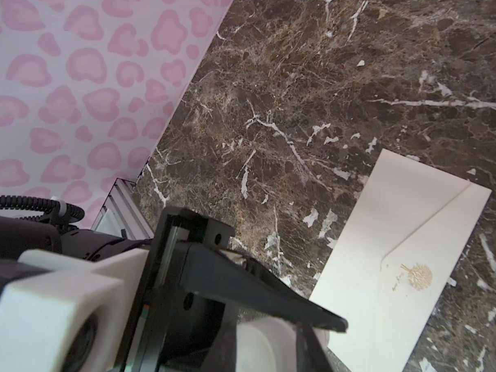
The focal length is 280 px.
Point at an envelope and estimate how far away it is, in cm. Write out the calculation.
Pixel: (416, 212)
Opposite edges: (342, 361), (437, 169)
Span in pixels = √((437 − 342)² + (361 − 169)²) = 214 px
Actual span ≈ 21.7 cm
Depth = focal length × actual span / span in pixels = 280 × 21.7 / 214 = 28.4 cm
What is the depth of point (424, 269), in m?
0.276
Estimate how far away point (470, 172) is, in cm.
27.9
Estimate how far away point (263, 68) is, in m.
0.499
